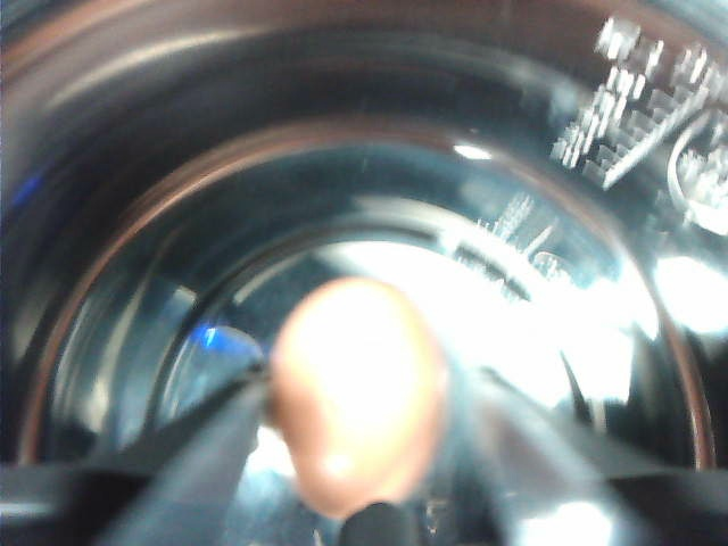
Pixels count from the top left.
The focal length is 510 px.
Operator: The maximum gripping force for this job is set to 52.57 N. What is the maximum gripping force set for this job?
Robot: The maximum gripping force is set to 52.57 N.
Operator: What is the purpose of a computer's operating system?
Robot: An operating system manages a computer's hardware and provides services for the programs that run on it.
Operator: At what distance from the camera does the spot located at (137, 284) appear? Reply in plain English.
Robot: The range from the camera to the spot located at (137, 284) is 17.2 cm.
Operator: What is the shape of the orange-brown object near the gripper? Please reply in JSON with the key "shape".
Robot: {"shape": "oval"}
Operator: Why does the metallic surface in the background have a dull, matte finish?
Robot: The metallic surface is not matte; it is shiny and reflective.
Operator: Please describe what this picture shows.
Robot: The picture shows a blurry, brightly lit, orange-brown egg-shaped object near the gripper, in front of a shiny metallic surface with circular rings and reflections.
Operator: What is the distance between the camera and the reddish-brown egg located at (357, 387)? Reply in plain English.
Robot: From the viewpoint of this photo, the reddish-brown egg located at (357, 387) is 12.2 cm away.
